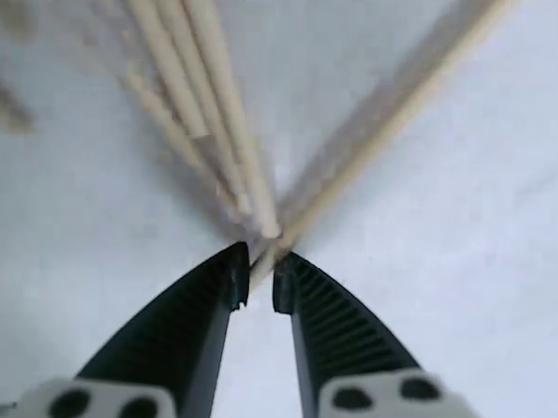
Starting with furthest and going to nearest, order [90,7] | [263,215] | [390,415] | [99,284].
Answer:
1. [99,284]
2. [263,215]
3. [90,7]
4. [390,415]

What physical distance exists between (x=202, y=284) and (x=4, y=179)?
78 mm

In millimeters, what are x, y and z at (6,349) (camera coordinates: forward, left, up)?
(184, 120, -62)

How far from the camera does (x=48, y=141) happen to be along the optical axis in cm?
12.9

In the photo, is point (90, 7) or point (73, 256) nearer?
point (90, 7)

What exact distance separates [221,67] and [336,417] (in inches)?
3.62

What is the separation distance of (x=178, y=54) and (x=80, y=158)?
0.150 feet

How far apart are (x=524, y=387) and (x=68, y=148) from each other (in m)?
0.189

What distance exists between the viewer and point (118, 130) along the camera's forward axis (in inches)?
5.00

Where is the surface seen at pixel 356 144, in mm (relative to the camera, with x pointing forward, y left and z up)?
(122, -23, 19)

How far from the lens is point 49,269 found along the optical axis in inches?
6.12

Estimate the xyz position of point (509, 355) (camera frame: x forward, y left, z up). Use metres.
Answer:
(0.157, -0.087, -0.055)

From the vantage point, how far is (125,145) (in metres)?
0.129

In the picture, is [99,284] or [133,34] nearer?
[133,34]

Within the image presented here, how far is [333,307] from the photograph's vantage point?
0.108 m

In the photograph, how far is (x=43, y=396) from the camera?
0.074m

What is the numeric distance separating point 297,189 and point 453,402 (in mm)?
74

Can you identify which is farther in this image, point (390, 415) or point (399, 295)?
point (399, 295)

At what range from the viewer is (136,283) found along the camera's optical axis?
0.507ft

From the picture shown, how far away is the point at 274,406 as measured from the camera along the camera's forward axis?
7.24 inches

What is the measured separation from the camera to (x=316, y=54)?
11.1cm

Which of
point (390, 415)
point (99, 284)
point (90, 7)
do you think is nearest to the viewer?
point (390, 415)
